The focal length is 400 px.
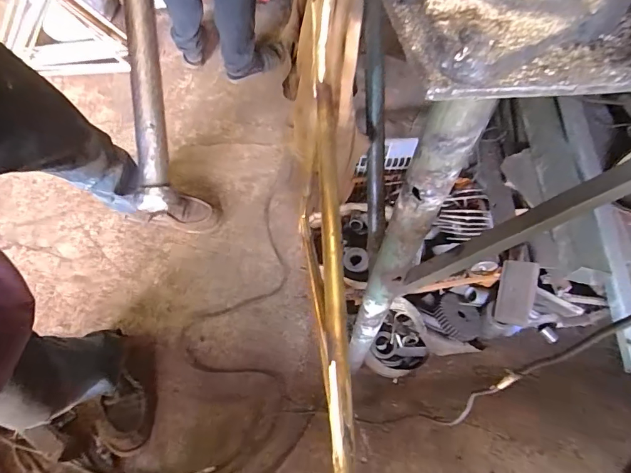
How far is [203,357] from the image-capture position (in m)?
1.021

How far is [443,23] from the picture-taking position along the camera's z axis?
0.230 m

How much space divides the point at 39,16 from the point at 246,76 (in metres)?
0.753

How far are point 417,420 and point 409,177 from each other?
0.739 m

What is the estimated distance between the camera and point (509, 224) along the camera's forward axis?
1.703ft

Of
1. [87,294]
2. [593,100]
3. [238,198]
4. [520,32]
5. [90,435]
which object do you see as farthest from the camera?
[238,198]

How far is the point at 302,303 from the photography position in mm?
1085

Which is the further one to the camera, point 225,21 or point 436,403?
point 225,21

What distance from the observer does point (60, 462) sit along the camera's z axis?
87.0 centimetres

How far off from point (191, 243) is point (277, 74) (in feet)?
2.389

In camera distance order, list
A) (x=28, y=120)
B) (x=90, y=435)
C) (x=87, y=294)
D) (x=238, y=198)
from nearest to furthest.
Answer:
(x=28, y=120) < (x=90, y=435) < (x=87, y=294) < (x=238, y=198)

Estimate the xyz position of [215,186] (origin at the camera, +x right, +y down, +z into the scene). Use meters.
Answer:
(-0.316, -0.156, 1.266)

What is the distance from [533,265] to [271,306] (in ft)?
2.133

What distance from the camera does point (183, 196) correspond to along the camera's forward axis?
118.2 centimetres

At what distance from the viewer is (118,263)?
1123mm

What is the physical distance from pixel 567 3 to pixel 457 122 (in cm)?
10.7

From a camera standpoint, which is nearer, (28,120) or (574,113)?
(28,120)

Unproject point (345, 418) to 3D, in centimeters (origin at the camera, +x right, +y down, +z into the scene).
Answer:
(2.1, 12.6, 27.9)

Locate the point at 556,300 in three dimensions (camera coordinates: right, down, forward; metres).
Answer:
(0.563, 0.148, 0.941)

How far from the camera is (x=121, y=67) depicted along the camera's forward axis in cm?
144.2

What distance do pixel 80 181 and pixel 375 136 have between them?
604 mm

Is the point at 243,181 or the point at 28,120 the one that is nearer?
the point at 28,120

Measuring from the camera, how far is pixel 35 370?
0.536 metres
